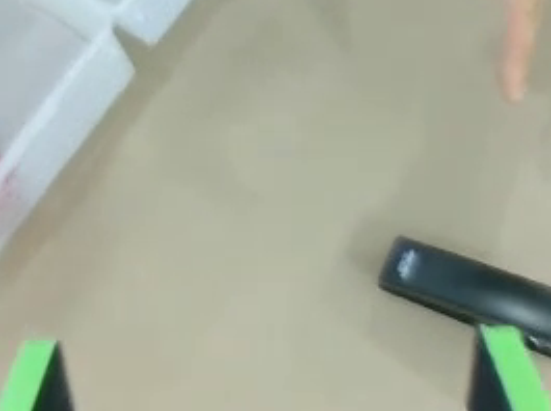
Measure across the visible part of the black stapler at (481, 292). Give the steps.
Actual span ~ 3.4 cm
Edge pixels: (469, 323), (492, 265)
Span in the image = sqrt((492 - 469)**2 + (323 - 265)**2) = 62 px
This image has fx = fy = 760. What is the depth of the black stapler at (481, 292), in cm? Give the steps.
Depth = focal length * actual span / span in the image = 760 * 3.4 / 62 = 41.7 cm
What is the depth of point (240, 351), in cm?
45.8
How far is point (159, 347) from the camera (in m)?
0.47
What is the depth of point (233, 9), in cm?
54.0
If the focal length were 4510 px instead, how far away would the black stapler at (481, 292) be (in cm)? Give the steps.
Depth = focal length * actual span / span in the image = 4510 * 3.4 / 62 = 247.3 cm
